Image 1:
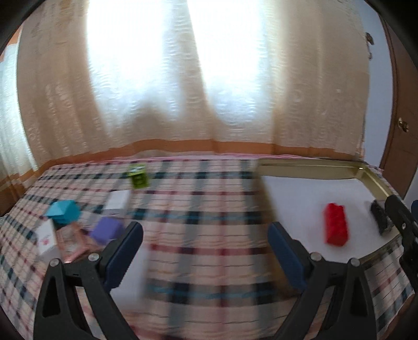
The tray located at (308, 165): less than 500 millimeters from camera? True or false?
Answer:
true
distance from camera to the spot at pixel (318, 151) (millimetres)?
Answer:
347 millimeters
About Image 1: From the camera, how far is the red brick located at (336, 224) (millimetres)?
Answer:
149 millimeters
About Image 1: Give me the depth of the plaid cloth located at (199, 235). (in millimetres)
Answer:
192 millimeters
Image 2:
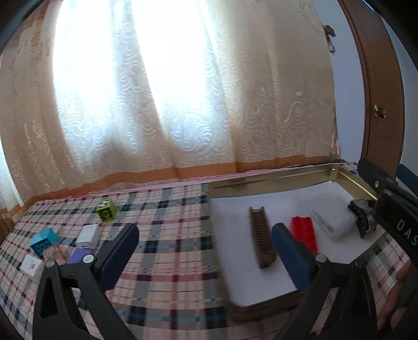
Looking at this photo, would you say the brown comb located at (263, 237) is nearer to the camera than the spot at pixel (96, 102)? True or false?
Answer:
true
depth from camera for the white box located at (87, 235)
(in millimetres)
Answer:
201 millimeters
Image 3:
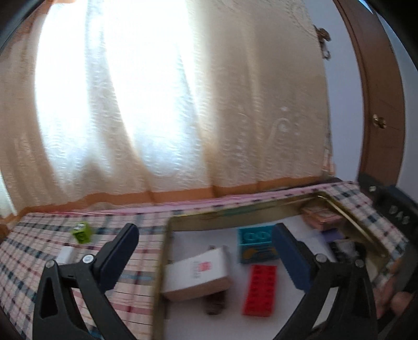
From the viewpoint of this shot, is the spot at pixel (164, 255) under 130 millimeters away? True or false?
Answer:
false
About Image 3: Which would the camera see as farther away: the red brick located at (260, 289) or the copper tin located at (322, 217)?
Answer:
the copper tin
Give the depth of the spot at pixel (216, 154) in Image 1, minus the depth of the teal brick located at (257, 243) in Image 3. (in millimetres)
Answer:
194 millimeters
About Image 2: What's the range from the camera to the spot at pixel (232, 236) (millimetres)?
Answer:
205 millimeters
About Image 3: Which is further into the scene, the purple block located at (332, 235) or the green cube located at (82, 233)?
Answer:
the green cube
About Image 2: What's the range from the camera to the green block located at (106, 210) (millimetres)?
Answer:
261 millimeters
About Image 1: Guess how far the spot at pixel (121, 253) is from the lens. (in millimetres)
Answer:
73 millimeters
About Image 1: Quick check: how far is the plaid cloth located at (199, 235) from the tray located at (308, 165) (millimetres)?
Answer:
224 millimeters
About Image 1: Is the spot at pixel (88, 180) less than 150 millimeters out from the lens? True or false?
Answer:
false
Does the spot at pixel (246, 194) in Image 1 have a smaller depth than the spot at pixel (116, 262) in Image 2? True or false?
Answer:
false
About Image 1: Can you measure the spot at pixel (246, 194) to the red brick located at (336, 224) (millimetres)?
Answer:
151 millimeters
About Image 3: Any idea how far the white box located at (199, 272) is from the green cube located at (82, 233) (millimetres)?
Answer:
254 millimeters
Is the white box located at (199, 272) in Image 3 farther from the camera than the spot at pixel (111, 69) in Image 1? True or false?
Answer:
false
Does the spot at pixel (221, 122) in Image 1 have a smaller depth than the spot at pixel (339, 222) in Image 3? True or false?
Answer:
false
